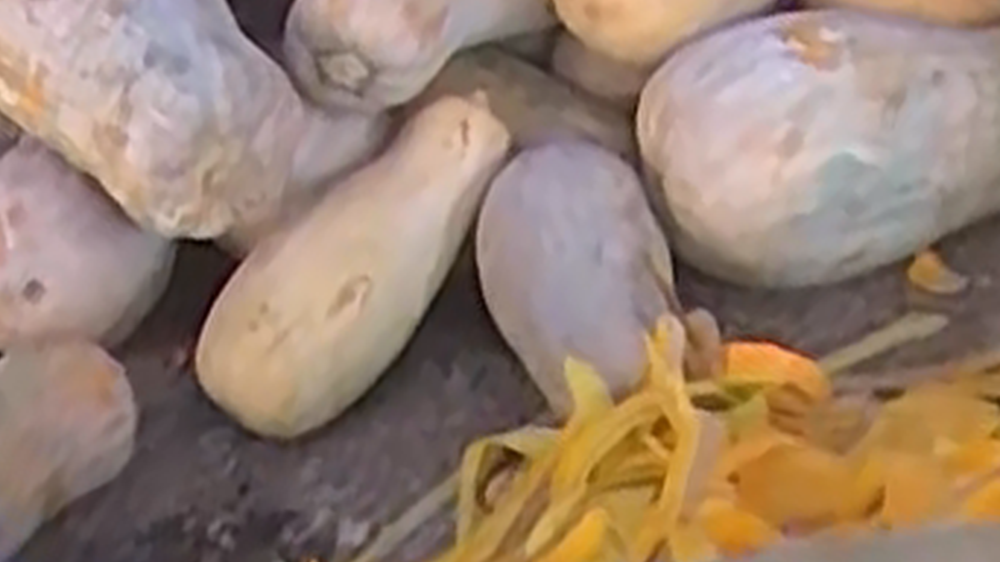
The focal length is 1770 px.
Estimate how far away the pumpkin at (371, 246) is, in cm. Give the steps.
Opposite edges: (221, 408), (504, 125)
True size: about 28.3 cm
Apparent size = sqrt((504 - 221)^2 + (408 - 125)^2) = 400 px
Depth = focal length * true size / apparent size = 1770 * 28.3 / 400 = 125.2 cm
